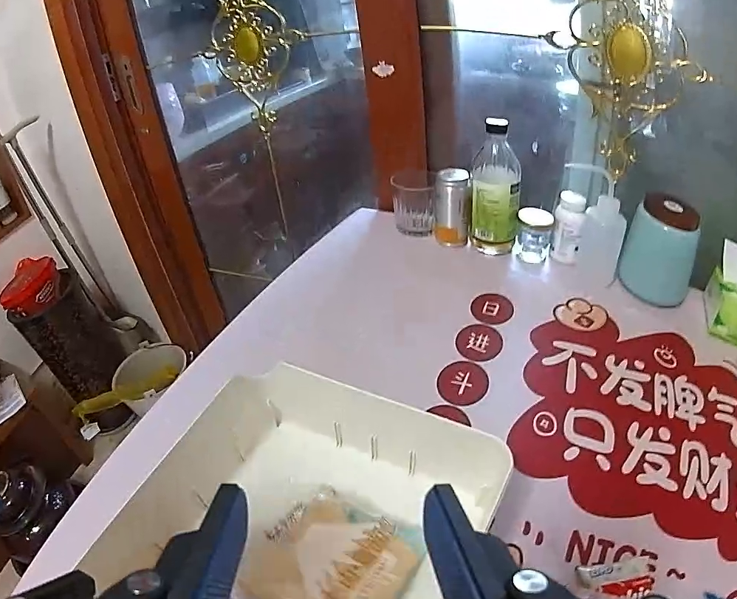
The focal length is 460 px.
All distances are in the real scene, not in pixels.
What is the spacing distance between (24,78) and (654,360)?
5.151 feet

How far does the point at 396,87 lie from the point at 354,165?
207mm

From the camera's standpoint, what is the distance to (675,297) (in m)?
0.535

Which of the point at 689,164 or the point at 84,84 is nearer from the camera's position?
the point at 689,164

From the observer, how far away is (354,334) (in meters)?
0.539

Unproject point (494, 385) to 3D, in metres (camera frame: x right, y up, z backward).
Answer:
(0.135, -0.088, -0.461)

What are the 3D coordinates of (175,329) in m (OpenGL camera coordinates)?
(-0.616, -0.083, -1.355)

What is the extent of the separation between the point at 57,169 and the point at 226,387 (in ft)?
3.980

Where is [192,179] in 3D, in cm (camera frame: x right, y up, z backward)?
(-42.2, 30.7, -102.8)

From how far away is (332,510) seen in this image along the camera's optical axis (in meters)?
0.307

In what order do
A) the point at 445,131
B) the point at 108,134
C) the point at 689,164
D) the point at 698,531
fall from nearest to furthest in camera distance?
the point at 698,531
the point at 689,164
the point at 445,131
the point at 108,134

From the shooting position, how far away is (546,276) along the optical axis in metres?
0.611

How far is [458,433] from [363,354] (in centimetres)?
20.6

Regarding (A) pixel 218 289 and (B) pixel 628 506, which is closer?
(B) pixel 628 506

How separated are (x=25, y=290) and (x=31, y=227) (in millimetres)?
335

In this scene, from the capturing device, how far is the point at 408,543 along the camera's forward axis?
31.0 cm

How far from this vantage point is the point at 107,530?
10.26 inches

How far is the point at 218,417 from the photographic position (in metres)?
0.363

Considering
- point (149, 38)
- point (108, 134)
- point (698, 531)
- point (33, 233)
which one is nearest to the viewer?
point (698, 531)

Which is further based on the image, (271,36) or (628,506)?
(271,36)

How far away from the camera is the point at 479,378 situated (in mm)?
471

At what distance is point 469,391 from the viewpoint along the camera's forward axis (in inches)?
18.02

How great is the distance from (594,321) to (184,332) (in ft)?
3.946
